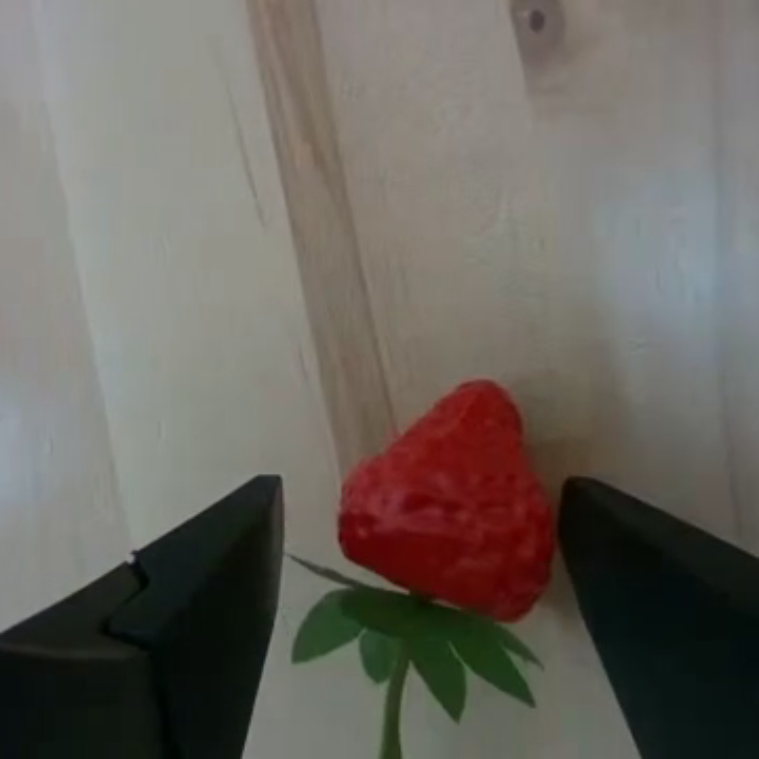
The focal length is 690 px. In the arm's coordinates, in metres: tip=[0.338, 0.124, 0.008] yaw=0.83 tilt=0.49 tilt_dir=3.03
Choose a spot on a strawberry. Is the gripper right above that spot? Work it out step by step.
Strawberry: pixel (448, 507)
Spot straight below the gripper: (427, 504)
Error right in the image ≈ 0.007 m
Error up in the image ≈ 0.003 m
Image right, in the arm's axes = (cos(yaw), sin(yaw)) = (cos(0.83), sin(0.83)) = (0.675, 0.738)
Image up, in the arm's axes = (-sin(yaw), cos(yaw)) = (-0.738, 0.675)
Move = error right × image right + error up × image up = 0.007 × (0.675, 0.738) + 0.003 × (-0.738, 0.675) = (0.003, 0.007) m
Target = tip + move = (0.338, 0.124) + (0.003, 0.007) = (0.341, 0.131) m
Length of the move = √(0.003² + 0.007²) = 0.008 m
Lined up (within 0.02 m)? 0.008 < 0.02, so yes
